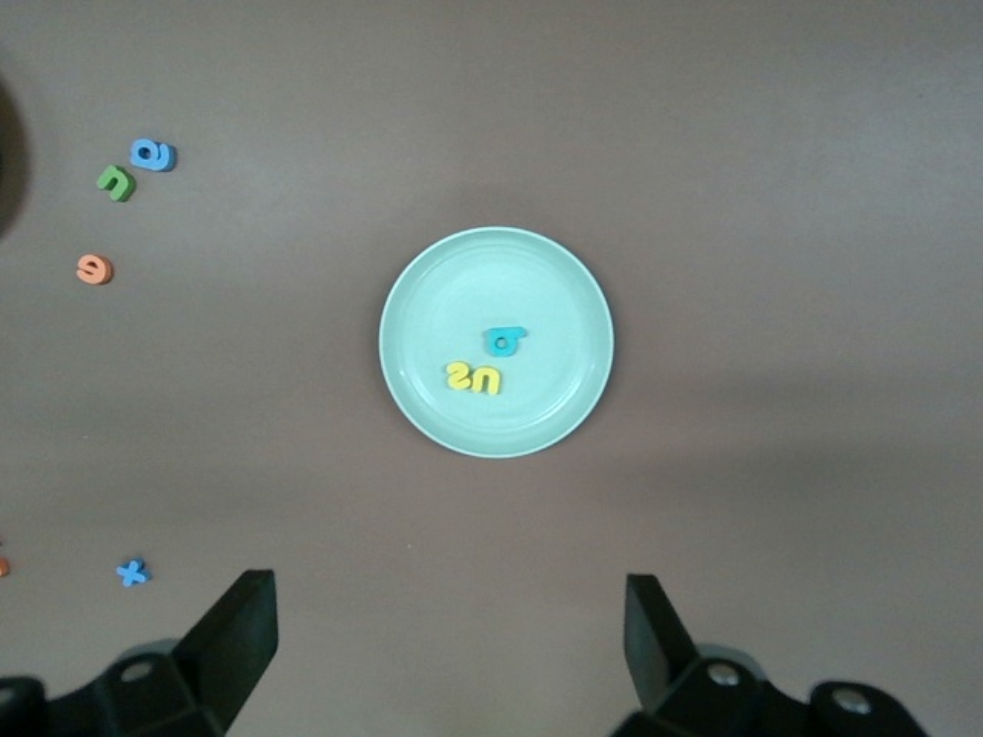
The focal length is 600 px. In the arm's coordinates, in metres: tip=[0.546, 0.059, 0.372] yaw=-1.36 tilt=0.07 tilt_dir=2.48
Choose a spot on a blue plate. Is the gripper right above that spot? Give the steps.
Blue plate: at (483, 280)
Where the gripper would land: (501, 371)
Offset right in the image ≈ -0.016 m
Offset up in the image ≈ 0.080 m
Image right, in the arm's axes = (cos(yaw), sin(yaw)) = (cos(-1.36), sin(-1.36)) = (0.209, -0.978)
Image up, in the arm's axes = (-sin(yaw), cos(yaw)) = (0.978, 0.209)
Move = offset right × image right + offset up × image up = -0.016 × (0.209, -0.978) + 0.080 × (0.978, 0.209) = (0.075, 0.032) m
Goal = tip + move = (0.546, 0.059) + (0.075, 0.032) = (0.621, 0.091) m
Length of the move = √(0.075² + 0.032²) = 0.082 m
Lined up (within 0.02 m)? 0.082 ≥ 0.02, so no
